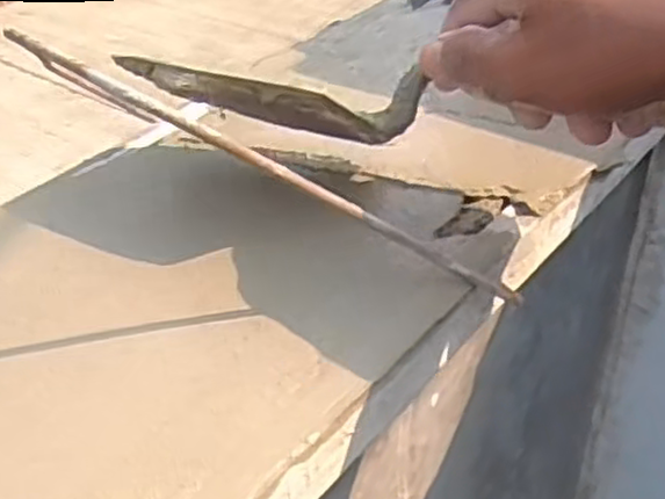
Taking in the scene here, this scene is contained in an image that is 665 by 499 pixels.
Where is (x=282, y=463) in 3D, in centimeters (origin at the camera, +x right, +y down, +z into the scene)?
(-1.7, 7.4, 27.9)

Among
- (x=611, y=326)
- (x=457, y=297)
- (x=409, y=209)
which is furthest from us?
(x=611, y=326)

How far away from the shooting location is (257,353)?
0.324m

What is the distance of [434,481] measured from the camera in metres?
0.463

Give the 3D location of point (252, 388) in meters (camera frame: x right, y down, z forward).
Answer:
(-0.031, 0.053, 0.309)

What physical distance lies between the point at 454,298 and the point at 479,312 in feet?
0.109

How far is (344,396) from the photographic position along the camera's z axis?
0.305 meters

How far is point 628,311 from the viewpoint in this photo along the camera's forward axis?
0.650 m

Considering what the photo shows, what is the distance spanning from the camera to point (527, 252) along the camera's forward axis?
39.4 centimetres

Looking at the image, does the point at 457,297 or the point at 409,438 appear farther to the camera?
the point at 409,438

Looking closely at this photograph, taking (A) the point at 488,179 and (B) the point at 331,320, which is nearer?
(B) the point at 331,320

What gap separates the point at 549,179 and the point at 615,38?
0.135 metres

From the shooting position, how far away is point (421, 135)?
45.2 centimetres

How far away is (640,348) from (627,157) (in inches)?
10.42

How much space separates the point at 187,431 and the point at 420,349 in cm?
10.5

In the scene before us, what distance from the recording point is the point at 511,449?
22.23 inches

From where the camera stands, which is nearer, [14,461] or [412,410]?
[14,461]

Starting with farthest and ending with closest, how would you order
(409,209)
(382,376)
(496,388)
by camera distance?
(496,388) > (409,209) > (382,376)

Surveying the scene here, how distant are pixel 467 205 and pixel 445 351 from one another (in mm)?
80

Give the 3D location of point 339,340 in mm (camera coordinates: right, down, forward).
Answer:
(3, 37, 327)

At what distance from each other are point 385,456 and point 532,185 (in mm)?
153

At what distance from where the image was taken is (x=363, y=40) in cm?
57.7

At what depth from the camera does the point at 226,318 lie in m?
0.343
